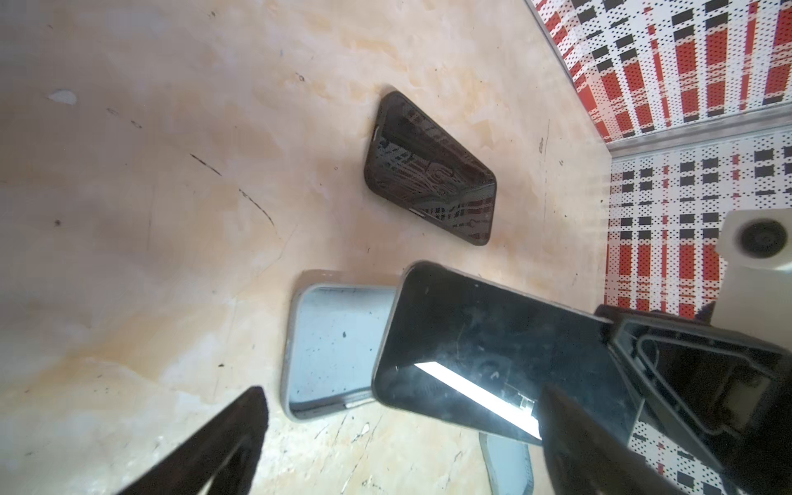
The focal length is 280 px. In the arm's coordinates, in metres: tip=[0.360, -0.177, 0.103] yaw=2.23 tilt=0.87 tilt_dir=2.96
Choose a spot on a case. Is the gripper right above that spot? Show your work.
Case: at (334, 351)
Going straight down, the gripper lands at: (294, 348)
Offset right in the image ≈ 0.027 m
Offset up in the image ≈ -0.007 m
Image right, in the arm's axes = (cos(yaw), sin(yaw)) = (cos(2.23), sin(2.23)) = (-0.612, 0.790)
Image up, in the arm's axes = (-sin(yaw), cos(yaw)) = (-0.790, -0.612)
Move = offset right * image right + offset up * image up = 0.027 * (-0.612, 0.790) + (-0.007) * (-0.790, -0.612) = (-0.011, 0.026) m
Goal = tip + move = (0.360, -0.177) + (-0.011, 0.026) = (0.349, -0.151) m
Length of the move = sqrt((-0.011)^2 + 0.026^2) = 0.028 m
Lined up (within 0.02 m)? 0.028 >= 0.02, so no
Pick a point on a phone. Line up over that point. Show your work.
Phone: at (493, 356)
Going straight down, the gripper lands at: (294, 348)
Offset right in the image ≈ 0.062 m
Offset up in the image ≈ 0.003 m
Image right, in the arm's axes = (cos(yaw), sin(yaw)) = (cos(2.23), sin(2.23)) = (-0.612, 0.790)
Image up, in the arm's axes = (-sin(yaw), cos(yaw)) = (-0.790, -0.612)
Move = offset right * image right + offset up * image up = 0.062 * (-0.612, 0.790) + 0.003 * (-0.790, -0.612) = (-0.040, 0.047) m
Goal = tip + move = (0.360, -0.177) + (-0.040, 0.047) = (0.320, -0.130) m
Length of the move = sqrt((-0.040)^2 + 0.047^2) = 0.062 m
Lined up before moving (within 0.02 m)? 0.062 >= 0.02, so no
